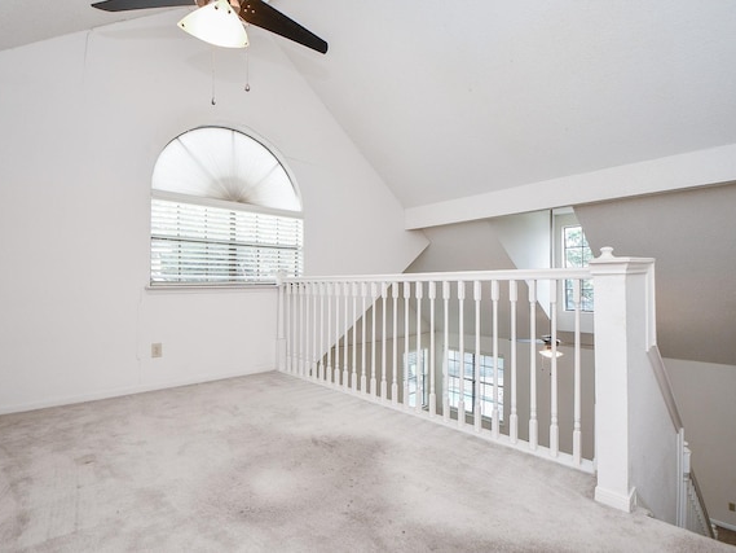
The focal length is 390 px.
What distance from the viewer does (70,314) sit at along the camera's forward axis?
9.35ft

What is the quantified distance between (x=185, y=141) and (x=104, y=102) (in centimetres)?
63

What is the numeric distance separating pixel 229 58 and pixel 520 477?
4.07m

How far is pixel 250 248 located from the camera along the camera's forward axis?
3839 mm

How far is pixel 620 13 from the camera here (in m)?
2.36

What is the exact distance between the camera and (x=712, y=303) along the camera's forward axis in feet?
12.2

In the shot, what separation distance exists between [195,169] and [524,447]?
336cm

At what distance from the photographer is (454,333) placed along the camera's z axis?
690 centimetres

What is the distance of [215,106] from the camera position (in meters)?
3.60

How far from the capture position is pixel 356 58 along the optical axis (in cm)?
370

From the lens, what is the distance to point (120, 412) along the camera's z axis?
2644 mm

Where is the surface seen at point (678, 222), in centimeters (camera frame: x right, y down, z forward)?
(258, -45, 319)

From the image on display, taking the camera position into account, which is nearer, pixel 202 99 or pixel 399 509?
pixel 399 509

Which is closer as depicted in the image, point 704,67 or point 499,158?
point 704,67

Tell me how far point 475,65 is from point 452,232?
2108 millimetres

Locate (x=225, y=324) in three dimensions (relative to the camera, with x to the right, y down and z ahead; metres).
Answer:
(-1.31, 0.44, 3.61)

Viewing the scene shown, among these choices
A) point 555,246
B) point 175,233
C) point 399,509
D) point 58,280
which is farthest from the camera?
point 555,246

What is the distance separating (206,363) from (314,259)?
5.00ft

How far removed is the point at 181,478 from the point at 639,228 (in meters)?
3.87

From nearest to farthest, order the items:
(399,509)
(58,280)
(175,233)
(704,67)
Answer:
(399,509) < (704,67) < (58,280) < (175,233)

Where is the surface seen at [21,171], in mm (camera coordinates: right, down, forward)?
(-2349, -711, 2674)

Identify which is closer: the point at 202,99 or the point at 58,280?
the point at 58,280

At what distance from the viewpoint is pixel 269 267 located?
157 inches
